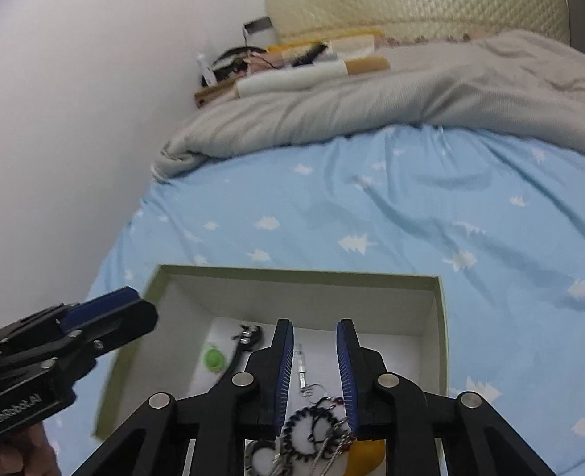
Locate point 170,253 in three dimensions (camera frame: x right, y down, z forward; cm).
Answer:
(-20.4, 2.4, 42.6)

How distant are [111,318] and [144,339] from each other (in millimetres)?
123

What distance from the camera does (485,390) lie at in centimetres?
16.5

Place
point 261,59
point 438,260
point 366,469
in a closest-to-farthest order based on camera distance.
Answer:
point 366,469 → point 438,260 → point 261,59

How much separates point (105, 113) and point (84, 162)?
23.0cm

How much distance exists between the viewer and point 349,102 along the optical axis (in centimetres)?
46.5

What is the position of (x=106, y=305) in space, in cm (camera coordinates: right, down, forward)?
(-11.3, 3.8, 13.4)

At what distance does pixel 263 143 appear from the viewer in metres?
0.540

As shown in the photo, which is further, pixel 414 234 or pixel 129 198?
pixel 129 198

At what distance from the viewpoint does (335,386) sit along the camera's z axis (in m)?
0.218

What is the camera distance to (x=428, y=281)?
15.2cm

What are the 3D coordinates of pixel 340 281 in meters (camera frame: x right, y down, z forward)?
(0.032, 0.029, 0.179)

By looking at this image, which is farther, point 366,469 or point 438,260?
point 438,260

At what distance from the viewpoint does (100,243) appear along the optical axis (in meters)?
0.908

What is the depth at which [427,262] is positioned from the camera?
27.1cm

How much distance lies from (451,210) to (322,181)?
0.660ft

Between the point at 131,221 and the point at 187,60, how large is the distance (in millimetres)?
1193

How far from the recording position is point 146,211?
570 millimetres

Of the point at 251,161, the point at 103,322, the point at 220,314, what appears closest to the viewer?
the point at 103,322

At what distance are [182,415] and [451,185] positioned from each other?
0.386m

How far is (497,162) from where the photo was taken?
33.5 centimetres

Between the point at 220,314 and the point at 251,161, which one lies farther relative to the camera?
the point at 251,161

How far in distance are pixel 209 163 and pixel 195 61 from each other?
1.163m
